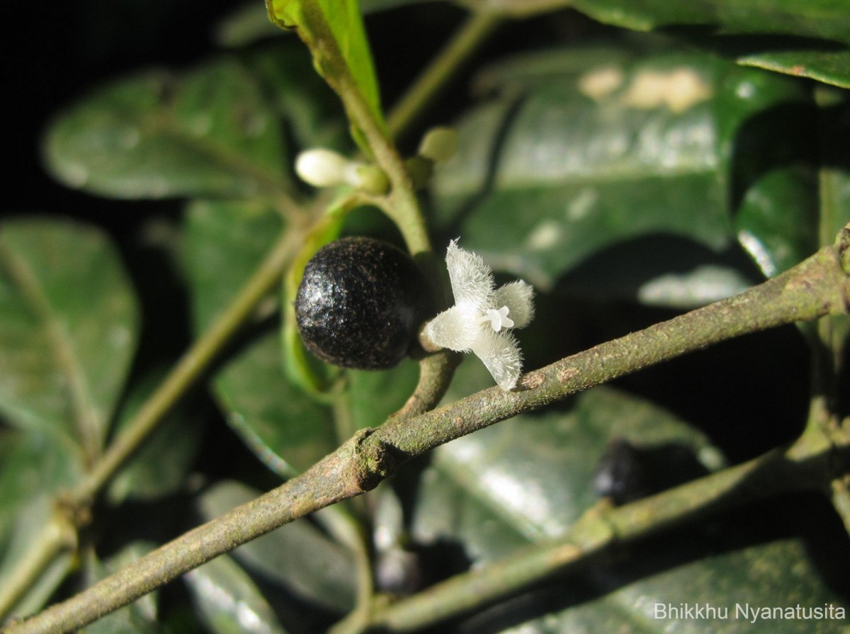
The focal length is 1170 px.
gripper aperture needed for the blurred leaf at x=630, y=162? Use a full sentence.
To fit around the blurred leaf at x=630, y=162, the fingers should spread 1.7 cm.

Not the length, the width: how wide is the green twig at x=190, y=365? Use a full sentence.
In reality, the green twig at x=190, y=365 is 0.2 cm wide.

